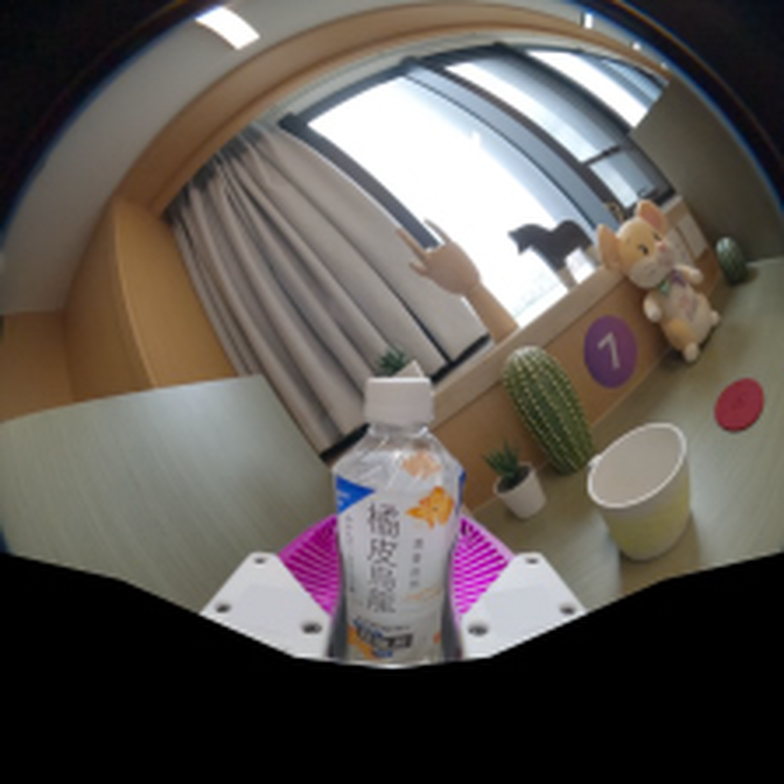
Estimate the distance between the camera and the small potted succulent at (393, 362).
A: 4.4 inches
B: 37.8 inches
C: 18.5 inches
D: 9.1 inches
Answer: C: 18.5 inches
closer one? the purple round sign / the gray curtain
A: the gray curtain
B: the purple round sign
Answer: B: the purple round sign
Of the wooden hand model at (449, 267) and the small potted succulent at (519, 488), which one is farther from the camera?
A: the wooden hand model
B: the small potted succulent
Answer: A: the wooden hand model
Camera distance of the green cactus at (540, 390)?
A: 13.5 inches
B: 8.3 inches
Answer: A: 13.5 inches
